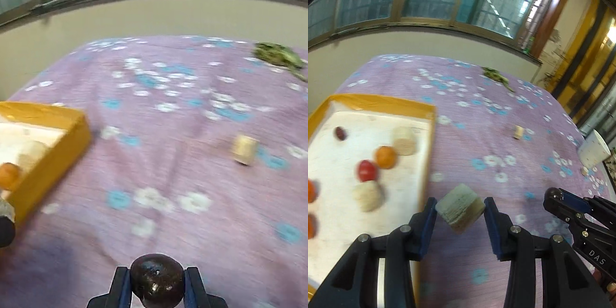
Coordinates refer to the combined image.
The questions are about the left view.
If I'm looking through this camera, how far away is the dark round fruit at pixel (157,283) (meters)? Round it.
0.10m.

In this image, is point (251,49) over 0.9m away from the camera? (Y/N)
N.

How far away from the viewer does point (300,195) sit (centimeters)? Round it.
22cm.

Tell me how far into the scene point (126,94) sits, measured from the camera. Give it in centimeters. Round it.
41cm.

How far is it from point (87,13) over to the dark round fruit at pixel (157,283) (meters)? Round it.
1.47m.

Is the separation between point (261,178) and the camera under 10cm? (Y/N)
N.

